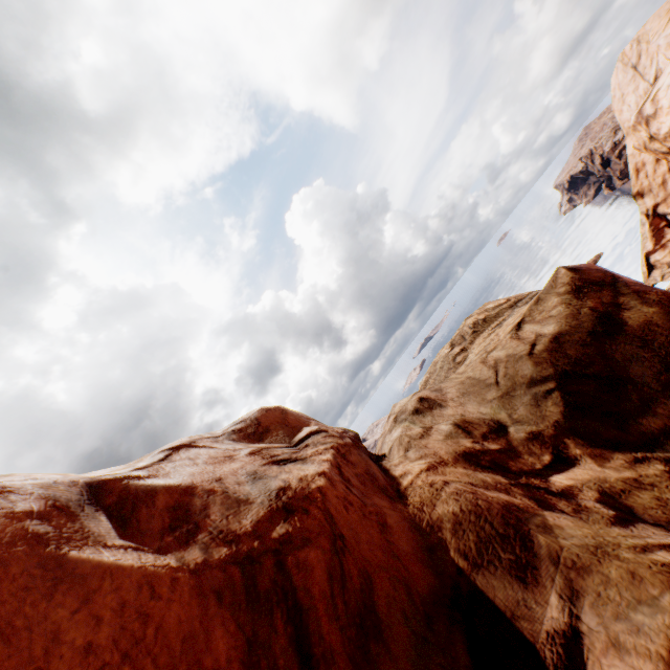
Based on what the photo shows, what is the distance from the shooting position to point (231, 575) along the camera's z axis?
124 inches

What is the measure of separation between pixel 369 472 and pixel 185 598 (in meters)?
3.61

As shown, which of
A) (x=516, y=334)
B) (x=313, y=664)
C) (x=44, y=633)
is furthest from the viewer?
(x=516, y=334)

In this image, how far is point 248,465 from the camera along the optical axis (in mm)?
5625

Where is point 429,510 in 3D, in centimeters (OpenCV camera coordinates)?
(134, 248, 475)

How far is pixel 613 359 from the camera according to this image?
614 cm

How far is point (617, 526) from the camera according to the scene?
397 cm

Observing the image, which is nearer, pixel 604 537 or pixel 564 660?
pixel 564 660

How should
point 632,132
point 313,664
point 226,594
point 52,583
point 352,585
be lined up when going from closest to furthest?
1. point 52,583
2. point 313,664
3. point 226,594
4. point 352,585
5. point 632,132

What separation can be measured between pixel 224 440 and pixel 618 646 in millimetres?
6834

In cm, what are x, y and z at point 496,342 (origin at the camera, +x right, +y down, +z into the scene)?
(443, 21, 917)

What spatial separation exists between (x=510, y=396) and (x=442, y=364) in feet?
18.2

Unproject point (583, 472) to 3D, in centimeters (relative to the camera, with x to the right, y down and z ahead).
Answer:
(388, 215, 523)

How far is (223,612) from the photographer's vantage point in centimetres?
294

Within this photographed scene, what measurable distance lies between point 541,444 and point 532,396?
114cm

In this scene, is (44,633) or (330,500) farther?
(330,500)

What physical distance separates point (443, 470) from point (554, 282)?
17.9 ft

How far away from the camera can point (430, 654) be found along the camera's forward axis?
3.41 m

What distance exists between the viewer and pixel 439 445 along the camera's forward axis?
273 inches

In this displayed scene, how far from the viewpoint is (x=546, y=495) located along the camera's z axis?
16.1ft

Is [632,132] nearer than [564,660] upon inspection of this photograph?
No

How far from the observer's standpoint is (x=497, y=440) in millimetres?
6699

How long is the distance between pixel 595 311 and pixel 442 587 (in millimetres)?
6033
